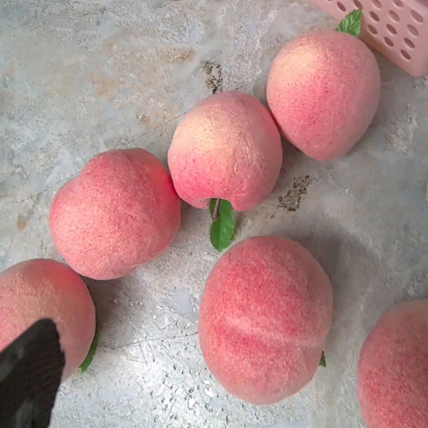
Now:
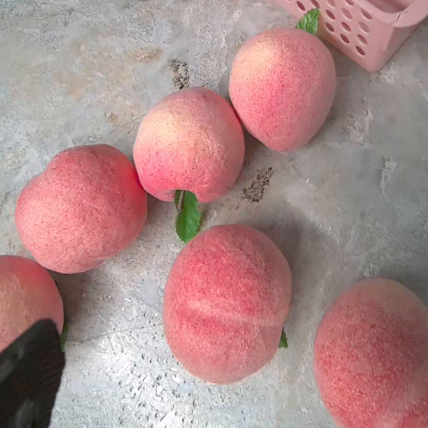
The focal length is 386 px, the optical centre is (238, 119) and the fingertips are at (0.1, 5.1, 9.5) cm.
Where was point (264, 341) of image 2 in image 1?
[305, 363]
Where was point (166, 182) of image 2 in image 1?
[203, 190]
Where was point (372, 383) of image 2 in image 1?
[427, 417]
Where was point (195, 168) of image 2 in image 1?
[234, 177]
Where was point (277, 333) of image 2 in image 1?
[318, 353]
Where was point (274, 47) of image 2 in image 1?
[318, 51]
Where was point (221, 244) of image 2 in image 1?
[261, 258]
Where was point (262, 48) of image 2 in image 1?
[305, 51]
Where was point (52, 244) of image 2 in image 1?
[87, 250]
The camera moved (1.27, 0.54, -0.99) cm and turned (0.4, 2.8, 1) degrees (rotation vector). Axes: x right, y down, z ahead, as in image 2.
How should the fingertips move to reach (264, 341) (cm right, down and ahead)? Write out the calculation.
In image 1: (305, 363)
Lens distortion: small
With the camera's turn undone = (305, 363) rotated by (-0.4, -2.8, -1) degrees = (290, 364)
Shift in x = 290 - 264 = 26 px
Pixels from centre = 290 - 238 = 52 px
Depth = (focal length * move right - pixels from centre * move ahead) / shift = (386 * 1.27 - 52 * (-0.99)) / 26 = (490.22 - (-51.48)) / 26 = 541.7 / 26 = 20.8 cm
Right of the camera: about 1.3 cm
Down from the camera: about 11.2 cm
From the fingertips = (right, down, depth) - fingertips = (1.3, 11.2, 20.8) - (0.1, 5.1, 9.5) = (1.2, 6.1, 11.3) cm
Between the fingers? no
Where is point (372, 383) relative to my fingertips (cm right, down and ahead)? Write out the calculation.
In image 1: (427, 417)
Lens distortion: small
With the camera's turn undone = (427, 417) rotated by (-0.4, -2.8, -1) degrees = (410, 411)
Shift in x = 410 - 372 = 38 px
Pixels from centre = 410 - 238 = 172 px
Depth = (focal length * move right - pixels from centre * move ahead) / shift = (386 * 1.27 - 172 * (-0.99)) / 38 = (490.22 - (-170.28)) / 38 = 660.5 / 38 = 17.4 cm
Right of the camera: about 6.0 cm
Down from the camera: about 11.1 cm
From the fingertips = (right, down, depth) - fingertips = (6.0, 11.1, 17.4) - (0.1, 5.1, 9.5) = (5.9, 6.0, 7.9) cm
Between the fingers? no
